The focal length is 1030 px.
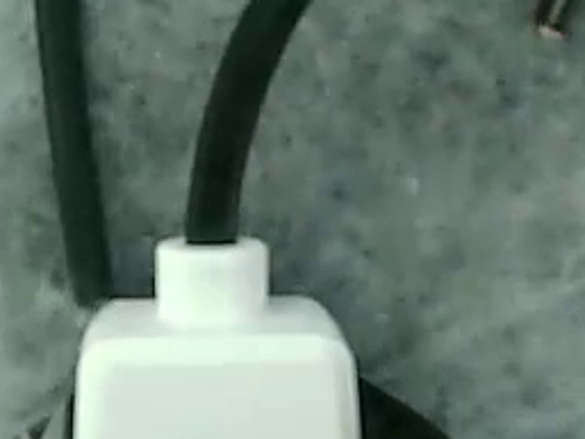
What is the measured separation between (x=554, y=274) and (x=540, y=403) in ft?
0.05

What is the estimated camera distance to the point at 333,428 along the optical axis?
3.90 inches

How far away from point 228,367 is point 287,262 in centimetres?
2.2

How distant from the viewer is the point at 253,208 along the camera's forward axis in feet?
0.38

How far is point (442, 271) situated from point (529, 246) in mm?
10

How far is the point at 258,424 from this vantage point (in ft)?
0.32

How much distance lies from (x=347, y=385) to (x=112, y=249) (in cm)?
3.1

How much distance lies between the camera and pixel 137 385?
0.317 feet

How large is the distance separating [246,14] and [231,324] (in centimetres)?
3.0

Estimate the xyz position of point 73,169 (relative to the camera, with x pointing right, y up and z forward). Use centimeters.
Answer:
(-2.3, 0.5, 10.8)

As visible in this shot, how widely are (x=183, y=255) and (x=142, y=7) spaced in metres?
0.03

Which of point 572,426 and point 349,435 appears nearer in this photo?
point 349,435

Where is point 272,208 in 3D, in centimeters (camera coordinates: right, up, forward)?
(-0.2, 0.1, 11.5)

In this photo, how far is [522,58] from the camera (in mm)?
115

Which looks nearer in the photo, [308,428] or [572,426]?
[308,428]

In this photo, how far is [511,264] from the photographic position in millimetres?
121

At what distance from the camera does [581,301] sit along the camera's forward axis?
0.12 m

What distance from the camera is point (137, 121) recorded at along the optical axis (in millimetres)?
110

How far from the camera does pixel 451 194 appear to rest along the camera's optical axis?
4.63 inches

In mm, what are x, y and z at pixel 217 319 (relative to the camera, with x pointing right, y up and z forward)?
(-7, -10, 101)
